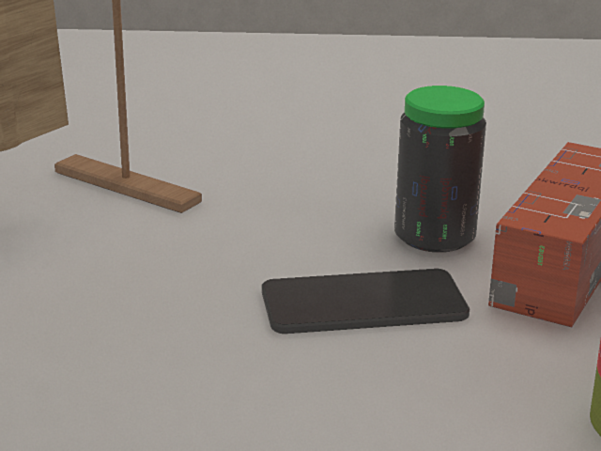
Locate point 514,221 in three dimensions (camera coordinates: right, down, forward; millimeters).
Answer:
(165, -3, 904)

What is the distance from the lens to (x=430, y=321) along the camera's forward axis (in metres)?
0.906

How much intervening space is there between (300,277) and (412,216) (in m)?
0.119

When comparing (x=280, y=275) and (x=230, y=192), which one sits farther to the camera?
(x=230, y=192)

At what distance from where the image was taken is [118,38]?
1057mm

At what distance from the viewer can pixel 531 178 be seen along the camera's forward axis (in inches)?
45.76

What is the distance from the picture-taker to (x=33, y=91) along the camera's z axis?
0.971m

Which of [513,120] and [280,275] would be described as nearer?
[280,275]

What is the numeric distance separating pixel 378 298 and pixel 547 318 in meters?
0.131

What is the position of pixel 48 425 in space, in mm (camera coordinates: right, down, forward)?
(-168, 133, 783)

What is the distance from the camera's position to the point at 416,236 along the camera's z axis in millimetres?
1009

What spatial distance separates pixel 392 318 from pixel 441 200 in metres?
0.137

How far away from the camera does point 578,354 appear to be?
87.1cm

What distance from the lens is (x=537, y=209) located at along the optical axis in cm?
92.3

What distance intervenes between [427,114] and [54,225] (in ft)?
1.144

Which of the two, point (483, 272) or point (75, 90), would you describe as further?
point (75, 90)

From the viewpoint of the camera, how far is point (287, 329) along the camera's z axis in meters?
0.888
